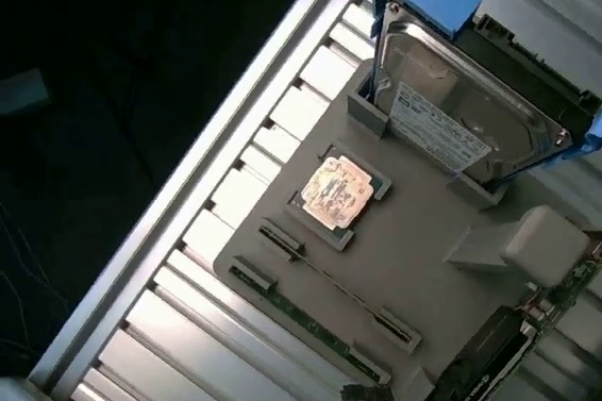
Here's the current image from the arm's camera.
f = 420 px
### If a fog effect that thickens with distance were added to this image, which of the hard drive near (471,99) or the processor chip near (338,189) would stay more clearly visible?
The hard drive.

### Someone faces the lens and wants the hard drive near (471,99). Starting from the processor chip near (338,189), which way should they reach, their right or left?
Left.

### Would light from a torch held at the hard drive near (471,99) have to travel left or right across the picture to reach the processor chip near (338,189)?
Left.

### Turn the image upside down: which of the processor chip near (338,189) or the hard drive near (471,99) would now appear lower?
The hard drive.

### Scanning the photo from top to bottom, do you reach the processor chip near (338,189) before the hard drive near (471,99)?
No.

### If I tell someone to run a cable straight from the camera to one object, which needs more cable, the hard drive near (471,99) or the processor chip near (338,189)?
The processor chip.

